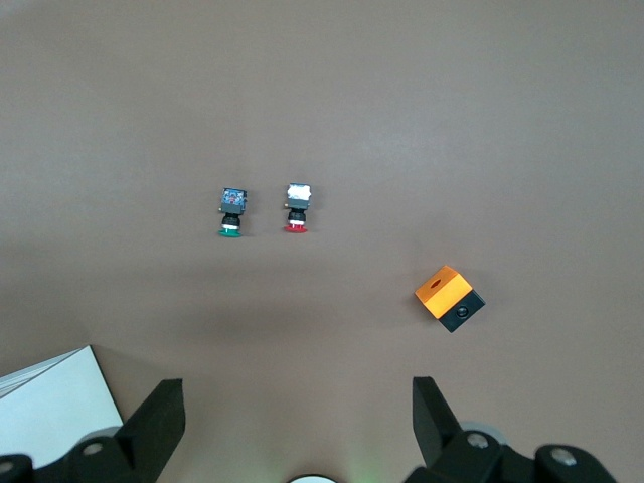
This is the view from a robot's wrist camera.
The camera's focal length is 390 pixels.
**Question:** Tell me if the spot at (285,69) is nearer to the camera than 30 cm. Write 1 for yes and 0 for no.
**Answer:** 0

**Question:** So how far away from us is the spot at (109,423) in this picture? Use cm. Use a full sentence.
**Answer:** The distance between the lens and the spot at (109,423) is 68.1 cm.

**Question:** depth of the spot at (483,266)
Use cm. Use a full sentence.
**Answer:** Along the camera's viewing axis, the spot at (483,266) is 66.6 cm out.

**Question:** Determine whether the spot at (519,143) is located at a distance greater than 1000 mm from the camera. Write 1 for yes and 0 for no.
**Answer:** 0

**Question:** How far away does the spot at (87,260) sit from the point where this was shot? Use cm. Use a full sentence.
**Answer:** In camera coordinates, the spot at (87,260) has a depth of 68.7 cm.

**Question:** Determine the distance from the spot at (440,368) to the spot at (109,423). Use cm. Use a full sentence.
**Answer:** A straight line from the spot at (440,368) to the spot at (109,423) would be 59.4 cm long.

